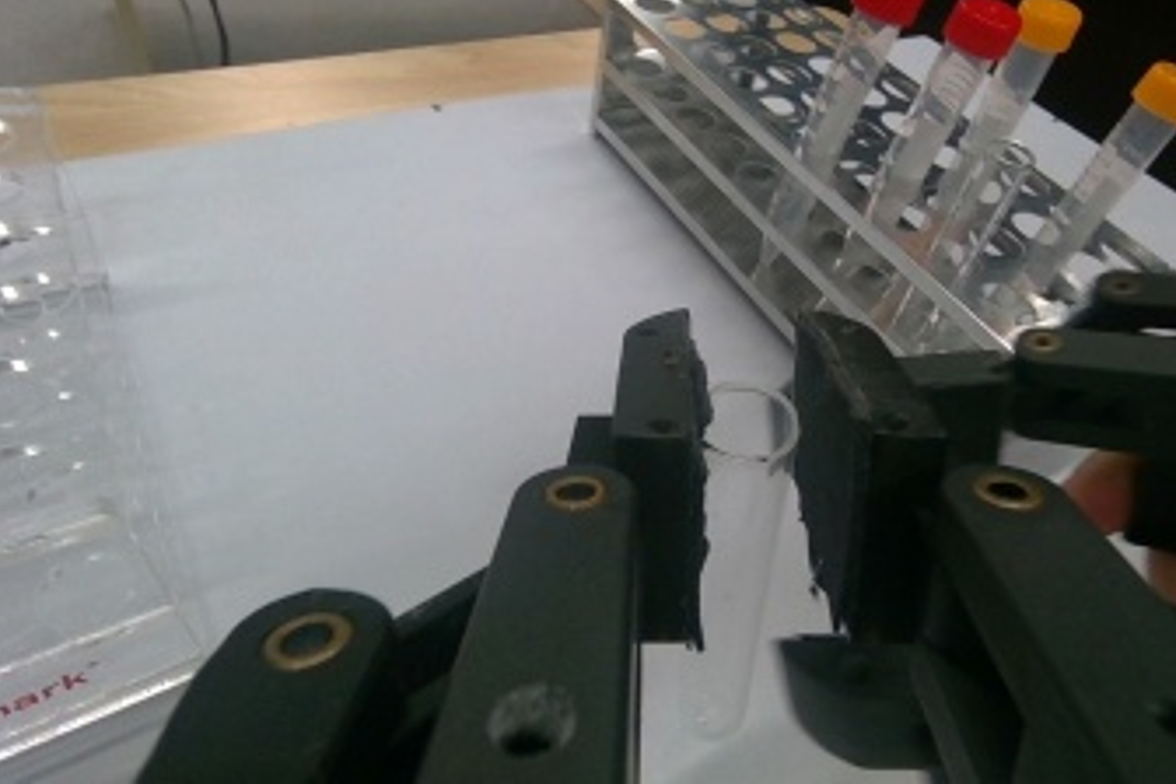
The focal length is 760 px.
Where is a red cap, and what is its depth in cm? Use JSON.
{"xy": [981, 29], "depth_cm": 22.8}
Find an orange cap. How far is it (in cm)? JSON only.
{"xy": [1174, 92], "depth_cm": 23.7}
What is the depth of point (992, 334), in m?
0.22
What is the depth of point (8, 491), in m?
0.14
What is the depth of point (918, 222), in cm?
25.4
